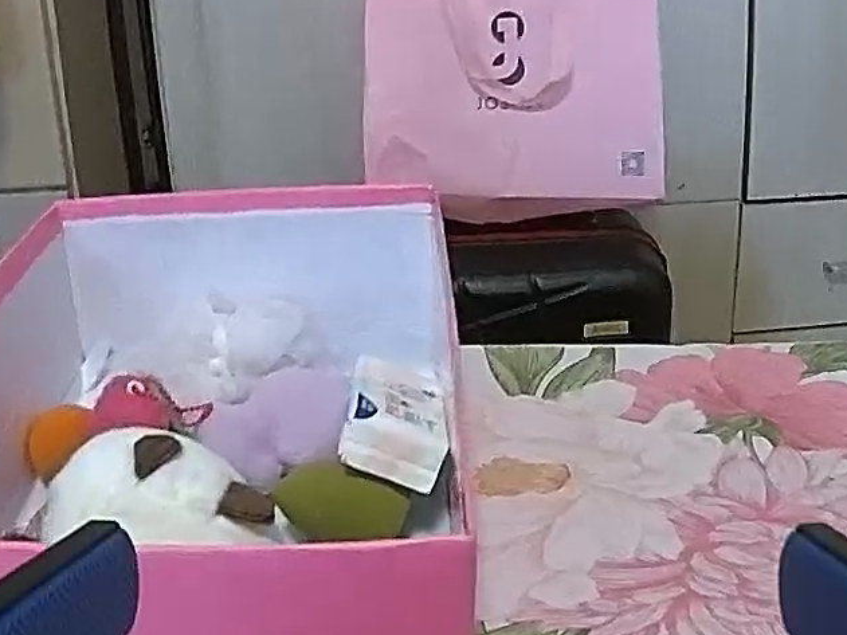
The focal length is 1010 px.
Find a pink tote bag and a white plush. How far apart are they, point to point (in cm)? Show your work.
Pink tote bag: pixel (514, 89), depth: about 102.5 cm
White plush: pixel (171, 508), depth: about 30.5 cm
Difference in the image plane: about 32.3 cm
Depth difference = 102.5 - 30.5 = 72.0 cm
Distance = sqrt(difference in the image plane^2 + depth difference^2) = sqrt(32.3^2 + 72.0^2) = 78.9 cm
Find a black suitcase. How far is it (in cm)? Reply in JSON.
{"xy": [581, 277], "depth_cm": 101.1}
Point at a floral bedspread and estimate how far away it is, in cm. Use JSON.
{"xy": [640, 483], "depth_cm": 45.5}
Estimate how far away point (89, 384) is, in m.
0.527
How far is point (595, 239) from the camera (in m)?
1.053
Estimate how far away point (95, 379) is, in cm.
52.8
